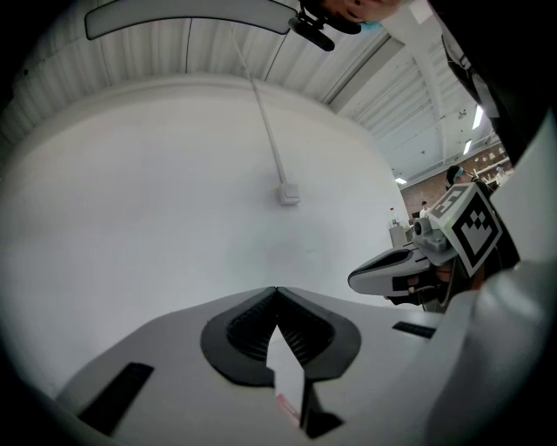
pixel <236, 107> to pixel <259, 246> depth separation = 15.9 cm
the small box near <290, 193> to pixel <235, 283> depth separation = 13.0 cm
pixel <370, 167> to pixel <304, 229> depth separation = 55.7 cm
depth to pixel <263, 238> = 50.6 cm
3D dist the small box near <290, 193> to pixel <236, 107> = 68.2 cm
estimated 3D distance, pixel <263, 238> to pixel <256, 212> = 10.5 cm
